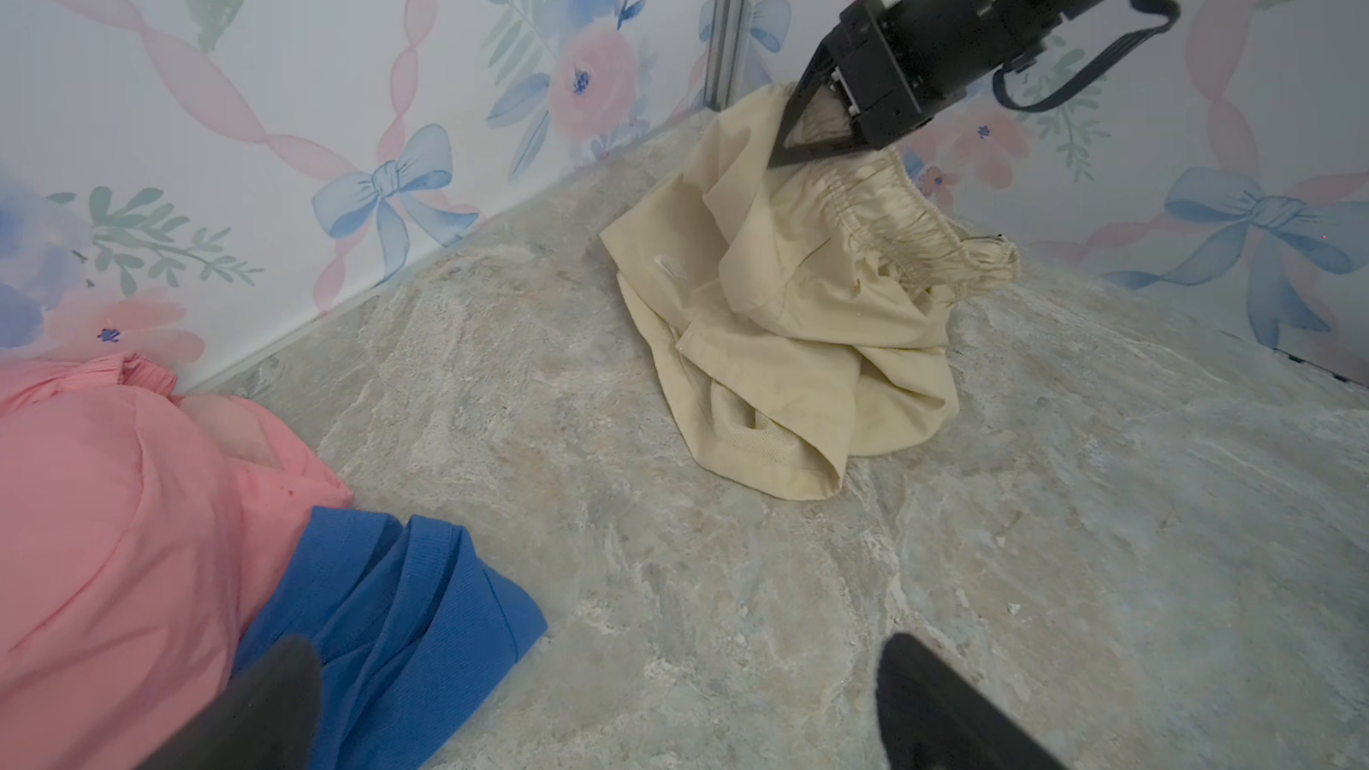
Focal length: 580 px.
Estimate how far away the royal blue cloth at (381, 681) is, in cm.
31.4
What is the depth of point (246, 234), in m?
0.46
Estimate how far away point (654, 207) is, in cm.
53.3
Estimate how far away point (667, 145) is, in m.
0.72
